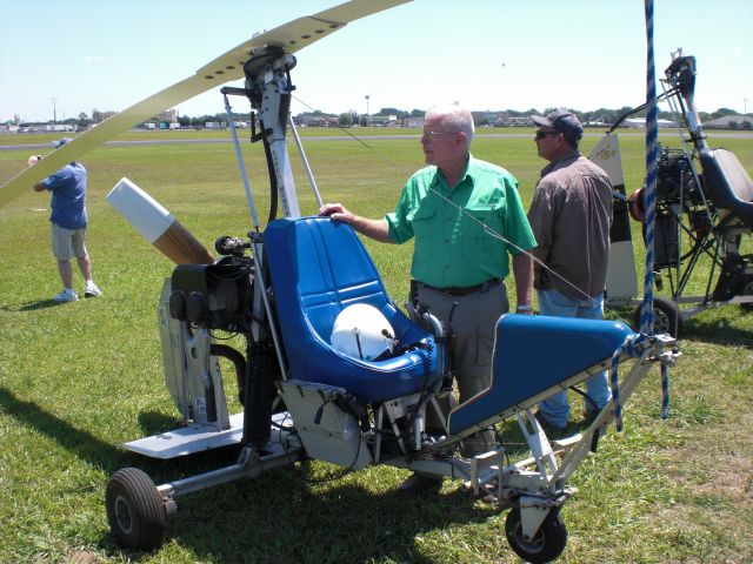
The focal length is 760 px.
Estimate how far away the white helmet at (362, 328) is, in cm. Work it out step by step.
Edges: (330, 335), (395, 335)
True size ≈ 32.6 cm
Size in the image = 395 - 330 = 65 px
Depth = focal length * true size / size in the image = 760 * 32.6 / 65 = 381.2 cm
